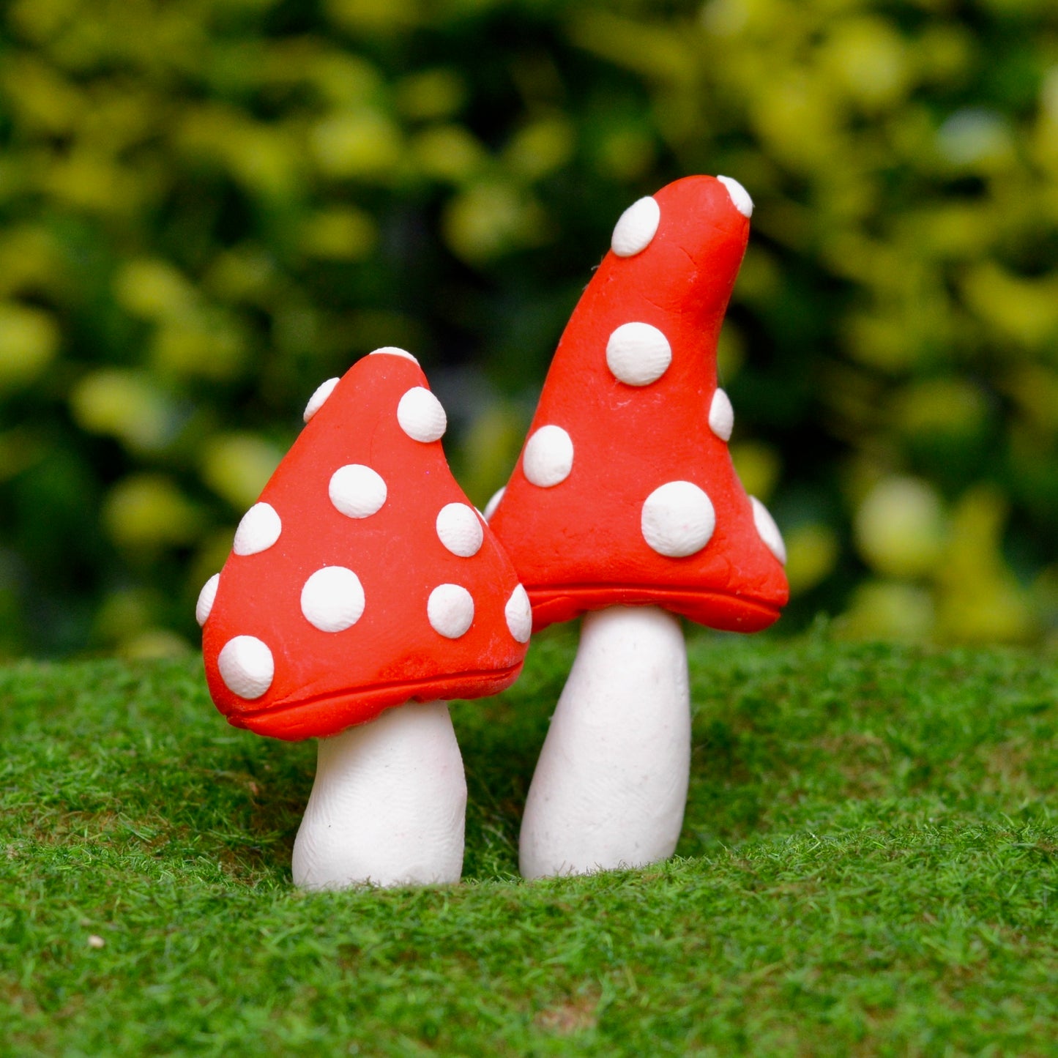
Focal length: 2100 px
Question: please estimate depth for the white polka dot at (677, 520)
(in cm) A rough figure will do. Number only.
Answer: 21

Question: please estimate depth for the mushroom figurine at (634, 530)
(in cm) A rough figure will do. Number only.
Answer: 21

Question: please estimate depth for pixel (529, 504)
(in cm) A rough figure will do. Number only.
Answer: 21

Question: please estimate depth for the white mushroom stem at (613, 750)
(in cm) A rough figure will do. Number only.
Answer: 21

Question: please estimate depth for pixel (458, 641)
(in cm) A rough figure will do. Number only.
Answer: 20

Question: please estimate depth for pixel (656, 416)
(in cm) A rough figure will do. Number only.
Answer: 21

